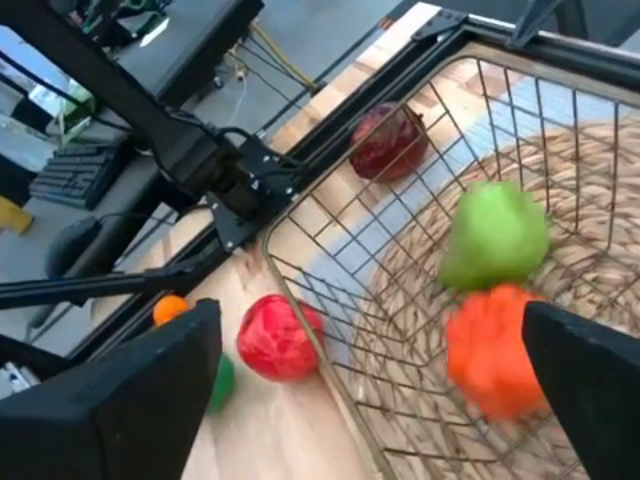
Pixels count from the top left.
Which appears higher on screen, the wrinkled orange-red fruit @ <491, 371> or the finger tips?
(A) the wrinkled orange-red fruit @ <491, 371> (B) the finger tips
(B)
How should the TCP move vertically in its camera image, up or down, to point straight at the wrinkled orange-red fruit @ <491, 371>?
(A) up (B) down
(B)
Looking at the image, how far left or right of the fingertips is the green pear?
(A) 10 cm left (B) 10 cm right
(B)
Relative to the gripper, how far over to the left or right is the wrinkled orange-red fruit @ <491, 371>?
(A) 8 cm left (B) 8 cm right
(B)
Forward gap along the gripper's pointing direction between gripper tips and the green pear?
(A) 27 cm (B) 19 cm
(B)
